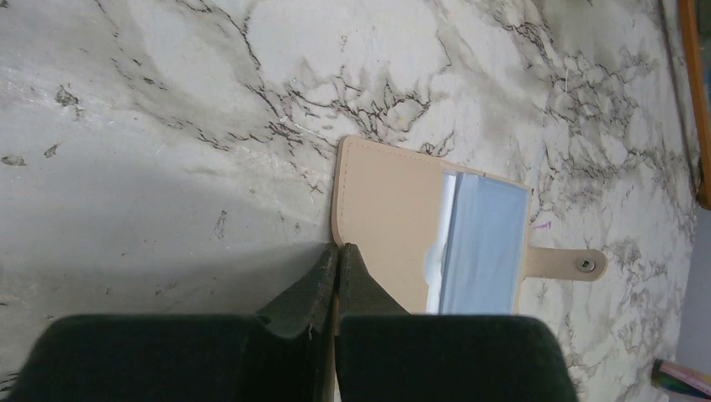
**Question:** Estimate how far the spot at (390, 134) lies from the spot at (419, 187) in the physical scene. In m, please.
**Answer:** ~0.030 m

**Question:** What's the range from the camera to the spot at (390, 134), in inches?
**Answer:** ~6.7 in

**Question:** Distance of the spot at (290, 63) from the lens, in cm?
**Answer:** ~13.5 cm

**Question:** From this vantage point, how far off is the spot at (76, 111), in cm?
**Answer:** ~9.9 cm

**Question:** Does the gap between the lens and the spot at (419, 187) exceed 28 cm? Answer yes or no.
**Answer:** no

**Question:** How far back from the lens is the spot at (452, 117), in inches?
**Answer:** ~7.7 in

